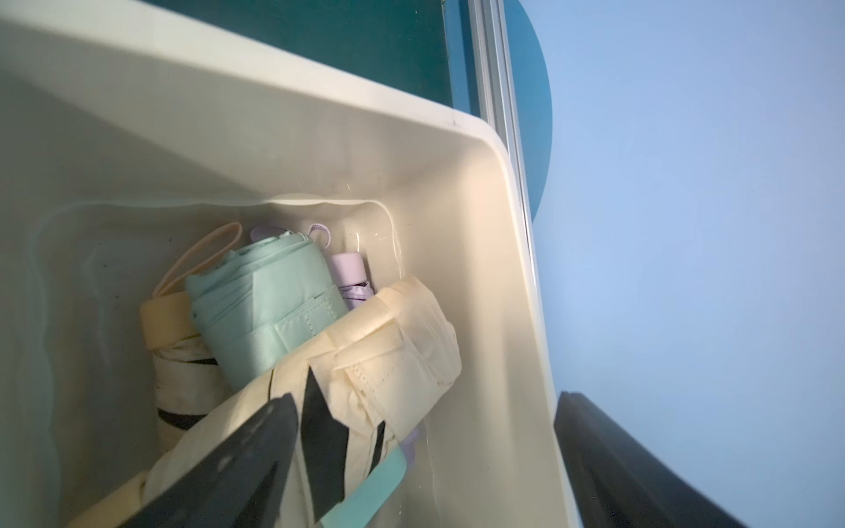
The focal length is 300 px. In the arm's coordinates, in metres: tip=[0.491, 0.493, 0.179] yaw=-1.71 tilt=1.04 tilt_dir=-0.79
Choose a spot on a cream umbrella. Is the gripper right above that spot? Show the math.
Cream umbrella: at (388, 347)
Going straight down, the gripper lands at: (370, 407)
Offset right in the image ≈ 0.006 m
Offset up in the image ≈ 0.021 m
Image right, in the arm's axes = (cos(yaw), sin(yaw)) = (cos(-1.71), sin(-1.71)) = (-0.139, -0.990)
Image up, in the arm's axes = (-sin(yaw), cos(yaw)) = (0.990, -0.139)
Move = offset right · image right + offset up · image up = 0.006 · (-0.139, -0.990) + 0.021 · (0.990, -0.139) = (0.020, -0.009) m
Goal = tip + move = (0.491, 0.493) + (0.020, -0.009) = (0.511, 0.484) m
Length of the move = √(0.020² + (-0.009)²) = 0.022 m
Lined up (within 0.02 m)? 0.022 ≥ 0.02, so no
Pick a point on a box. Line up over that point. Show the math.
Box: at (457, 205)
Going straight down, the gripper lands at: (370, 407)
Offset right in the image ≈ 0.062 m
Offset up in the image ≈ 0.103 m
Image right, in the arm's axes = (cos(yaw), sin(yaw)) = (cos(-1.71), sin(-1.71)) = (-0.139, -0.990)
Image up, in the arm's axes = (-sin(yaw), cos(yaw)) = (0.990, -0.139)
Move = offset right · image right + offset up · image up = 0.062 · (-0.139, -0.990) + 0.103 · (0.990, -0.139) = (0.093, -0.076) m
Goal = tip + move = (0.491, 0.493) + (0.093, -0.076) = (0.584, 0.417) m
Length of the move = √(0.093² + (-0.076)²) = 0.120 m
Lined up before moving (within 0.02 m)? 0.120 ≥ 0.02, so no
